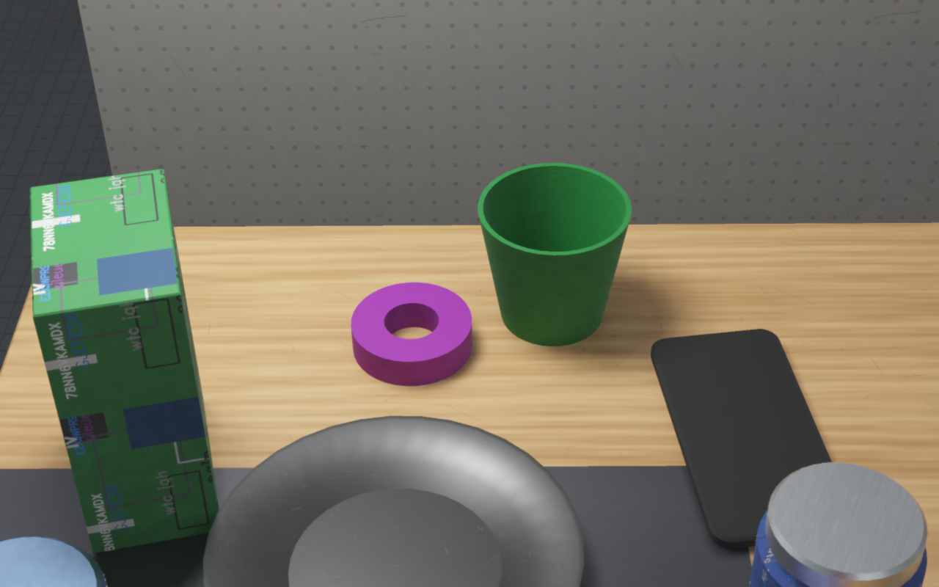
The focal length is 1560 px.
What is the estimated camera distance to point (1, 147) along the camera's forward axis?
2.626 m

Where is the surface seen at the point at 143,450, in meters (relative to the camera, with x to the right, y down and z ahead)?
(-0.159, 0.076, 0.761)

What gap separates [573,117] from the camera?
3.863 ft

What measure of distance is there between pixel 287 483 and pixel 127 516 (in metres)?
0.084

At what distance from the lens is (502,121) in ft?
3.873

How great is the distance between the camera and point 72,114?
8.851 feet

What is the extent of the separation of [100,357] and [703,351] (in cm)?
35.3

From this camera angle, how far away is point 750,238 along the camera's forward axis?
0.992 m

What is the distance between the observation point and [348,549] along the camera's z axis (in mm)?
793

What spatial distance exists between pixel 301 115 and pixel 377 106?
58 mm

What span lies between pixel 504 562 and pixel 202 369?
9.03 inches

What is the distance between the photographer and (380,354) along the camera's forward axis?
88.5cm

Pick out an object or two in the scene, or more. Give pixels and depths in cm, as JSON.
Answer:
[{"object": "phone", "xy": [736, 424], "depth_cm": 85.2}]

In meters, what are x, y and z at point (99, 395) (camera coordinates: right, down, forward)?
(-0.174, 0.048, 0.733)

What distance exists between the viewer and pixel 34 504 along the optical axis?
0.826 m

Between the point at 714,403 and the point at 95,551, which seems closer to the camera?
the point at 95,551

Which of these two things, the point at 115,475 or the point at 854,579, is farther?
the point at 115,475
